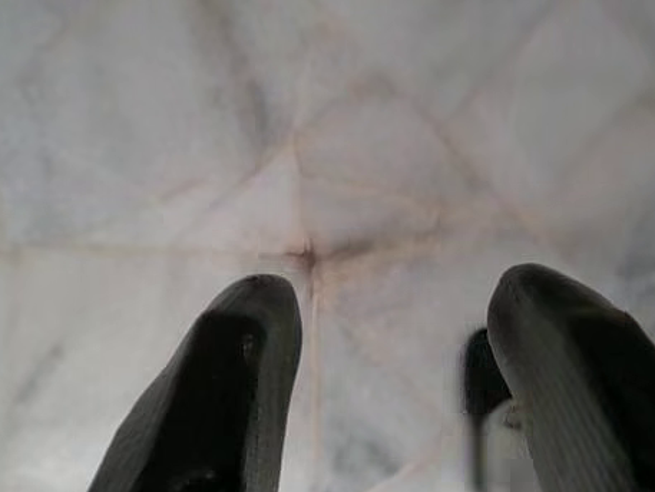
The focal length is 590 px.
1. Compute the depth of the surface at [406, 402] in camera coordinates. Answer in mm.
671
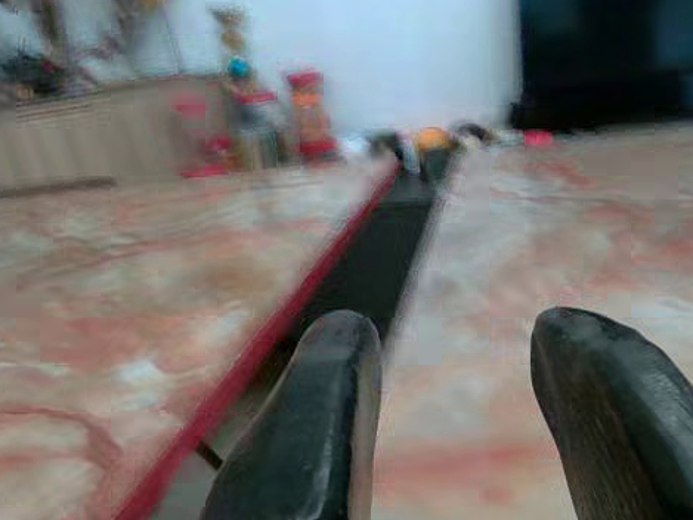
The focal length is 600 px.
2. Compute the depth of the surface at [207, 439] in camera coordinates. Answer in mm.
354
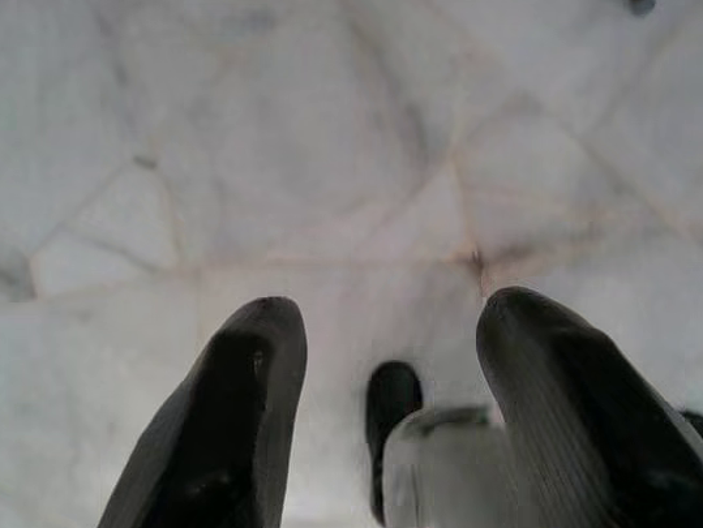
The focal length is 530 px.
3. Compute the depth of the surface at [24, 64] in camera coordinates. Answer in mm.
829
